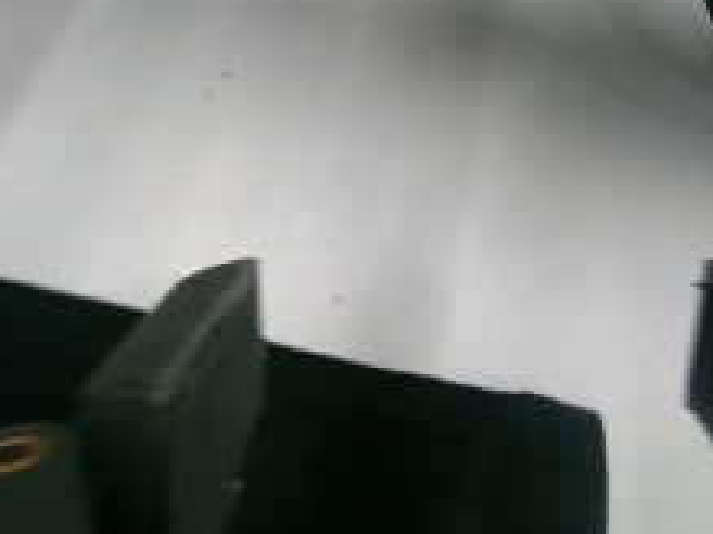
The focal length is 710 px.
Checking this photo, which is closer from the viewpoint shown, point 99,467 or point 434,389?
point 99,467

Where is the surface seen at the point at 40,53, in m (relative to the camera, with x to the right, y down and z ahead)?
(-0.083, -0.057, 0.194)

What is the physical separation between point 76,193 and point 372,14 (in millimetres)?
106

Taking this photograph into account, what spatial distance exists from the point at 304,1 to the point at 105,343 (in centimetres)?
12.3

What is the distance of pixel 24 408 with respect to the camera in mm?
148

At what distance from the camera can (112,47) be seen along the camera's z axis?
0.655 ft

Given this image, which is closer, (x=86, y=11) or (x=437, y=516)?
(x=437, y=516)

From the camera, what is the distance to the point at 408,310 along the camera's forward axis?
0.176m

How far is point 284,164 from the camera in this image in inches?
7.52

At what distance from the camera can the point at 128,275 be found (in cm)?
16.9

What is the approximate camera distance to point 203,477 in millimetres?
76

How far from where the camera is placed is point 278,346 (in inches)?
6.49

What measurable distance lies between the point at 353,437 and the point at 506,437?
3.5 cm

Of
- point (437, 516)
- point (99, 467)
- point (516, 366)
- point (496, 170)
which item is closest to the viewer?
point (99, 467)

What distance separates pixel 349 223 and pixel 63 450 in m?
0.125

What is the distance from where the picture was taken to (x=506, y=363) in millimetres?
174

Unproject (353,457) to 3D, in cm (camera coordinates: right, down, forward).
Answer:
(0.0, 4.1, 15.4)

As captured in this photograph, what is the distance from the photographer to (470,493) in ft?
0.503

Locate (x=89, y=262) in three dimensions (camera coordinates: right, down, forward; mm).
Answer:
(-61, -1, 169)

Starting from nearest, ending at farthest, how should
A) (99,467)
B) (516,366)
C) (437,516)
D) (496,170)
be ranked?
(99,467) → (437,516) → (516,366) → (496,170)

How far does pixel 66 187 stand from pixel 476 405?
0.112 m

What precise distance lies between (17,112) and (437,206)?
0.360ft

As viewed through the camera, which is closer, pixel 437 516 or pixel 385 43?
pixel 437 516
